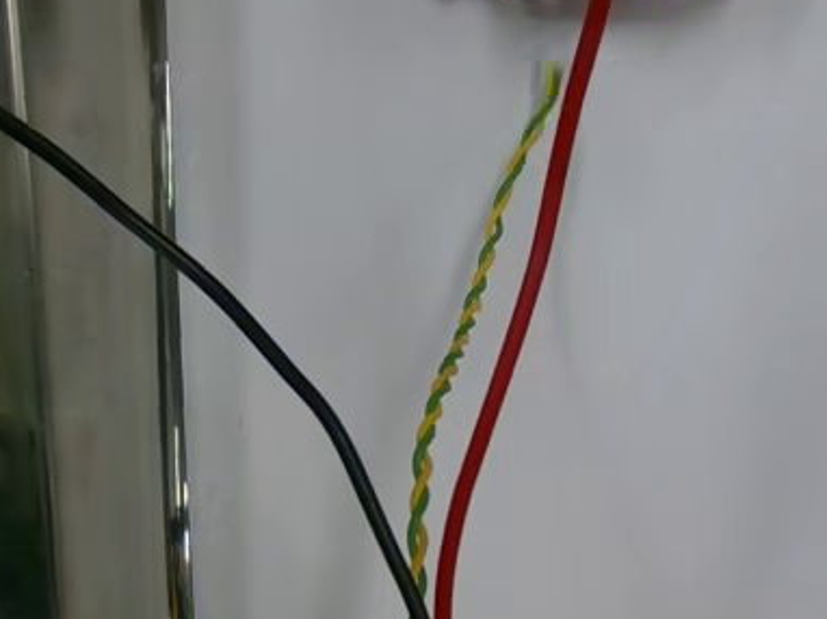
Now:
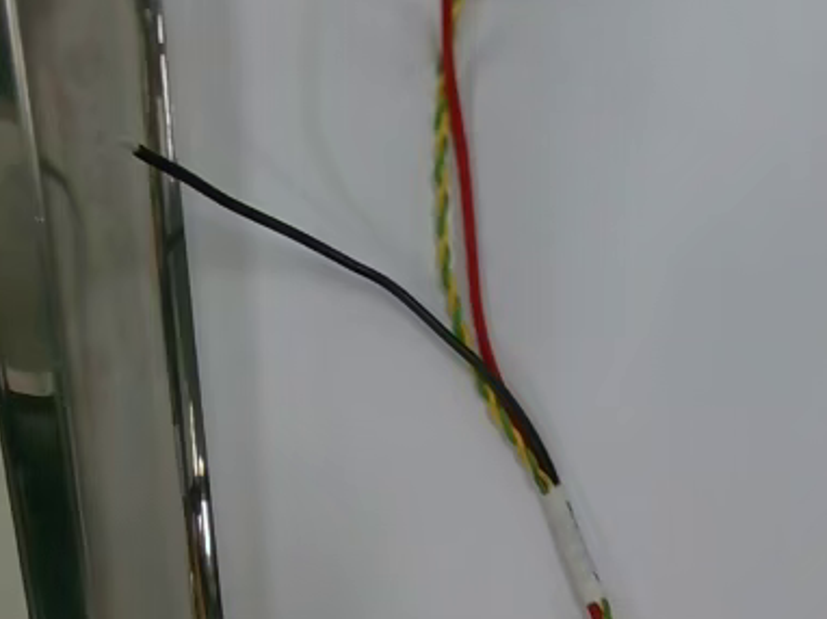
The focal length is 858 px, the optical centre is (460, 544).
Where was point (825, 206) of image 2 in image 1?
[821, 308]
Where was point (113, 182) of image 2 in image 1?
[113, 248]
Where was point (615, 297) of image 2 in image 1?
[617, 386]
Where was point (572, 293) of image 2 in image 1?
[574, 379]
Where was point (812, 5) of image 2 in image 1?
[815, 119]
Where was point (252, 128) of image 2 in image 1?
[257, 199]
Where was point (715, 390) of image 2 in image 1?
[710, 480]
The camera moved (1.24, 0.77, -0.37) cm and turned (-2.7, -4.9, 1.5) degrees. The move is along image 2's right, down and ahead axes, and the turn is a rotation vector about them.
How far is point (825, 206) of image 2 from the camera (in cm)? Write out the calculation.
Match in image 1: (821, 308)
Lens distortion: small
Corrected for the turn = (821, 308) rotated by (2.7, 4.9, -1.5) degrees = (910, 242)
Parallax in x = 910 - 825 = 85 px
Pixels from centre = 910 - 460 = 450 px
Depth = (focal length * move right - pixels from centre * move ahead) / parallax = (858 * 1.24 - 450 * (-0.37)) / 85 = (1063.92 - (-166.5)) / 85 = 1230.42 / 85 = 14.5 cm
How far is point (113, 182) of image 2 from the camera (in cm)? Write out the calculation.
Match in image 1: (113, 248)
Lens distortion: small
Corrected for the turn = (113, 248) rotated by (2.7, 4.9, -1.5) degrees = (183, 220)
Parallax in x = 183 - 113 = 70 px
Pixels from centre = 183 - 460 = -277 px
Depth = (focal length * move right - pixels from centre * move ahead) / parallax = (858 * 1.24 - (-277) * (-0.37)) / 70 = (1063.92 - 102.49) / 70 = 961.43 / 70 = 13.7 cm
